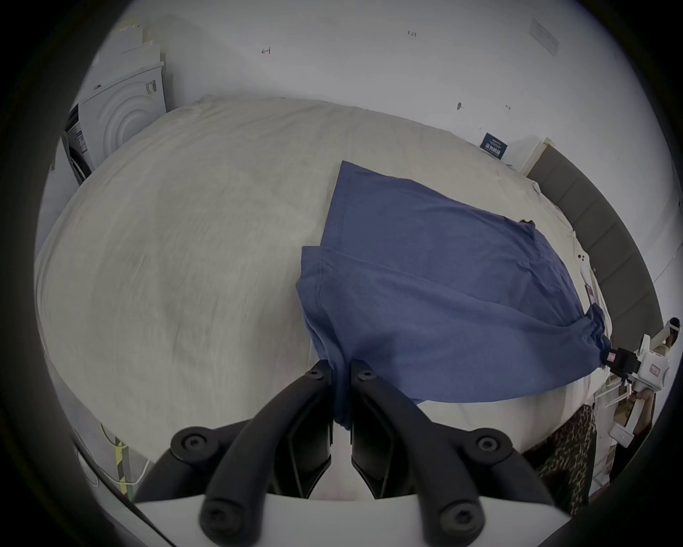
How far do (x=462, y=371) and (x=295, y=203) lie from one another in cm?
27.4

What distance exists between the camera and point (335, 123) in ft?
1.518

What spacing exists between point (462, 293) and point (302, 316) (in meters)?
0.170

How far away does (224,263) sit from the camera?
190 mm

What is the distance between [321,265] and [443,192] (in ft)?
1.019

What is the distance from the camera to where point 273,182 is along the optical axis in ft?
0.881

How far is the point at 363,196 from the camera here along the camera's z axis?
264 mm

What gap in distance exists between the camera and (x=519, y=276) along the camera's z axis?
0.225 meters

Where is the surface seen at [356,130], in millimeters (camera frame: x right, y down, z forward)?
(39, -383, 451)

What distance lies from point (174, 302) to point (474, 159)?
0.940m

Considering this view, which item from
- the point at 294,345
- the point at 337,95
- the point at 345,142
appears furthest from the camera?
the point at 337,95

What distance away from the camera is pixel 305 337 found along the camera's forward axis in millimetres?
167

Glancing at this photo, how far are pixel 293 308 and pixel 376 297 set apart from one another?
0.250 feet

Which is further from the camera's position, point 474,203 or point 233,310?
point 474,203

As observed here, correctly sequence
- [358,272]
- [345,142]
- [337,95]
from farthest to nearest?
[337,95] → [345,142] → [358,272]

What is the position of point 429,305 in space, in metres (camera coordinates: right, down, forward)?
(0.085, 0.031, 0.183)

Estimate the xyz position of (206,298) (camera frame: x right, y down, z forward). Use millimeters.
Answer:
(-132, 24, 166)

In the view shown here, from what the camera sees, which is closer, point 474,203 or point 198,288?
point 198,288

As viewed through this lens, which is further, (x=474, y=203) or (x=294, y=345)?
(x=474, y=203)

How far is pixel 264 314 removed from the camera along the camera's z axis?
0.171 m

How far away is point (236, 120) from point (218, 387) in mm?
645

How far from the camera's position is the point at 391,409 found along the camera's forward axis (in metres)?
0.063

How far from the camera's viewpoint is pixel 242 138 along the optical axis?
1.123ft
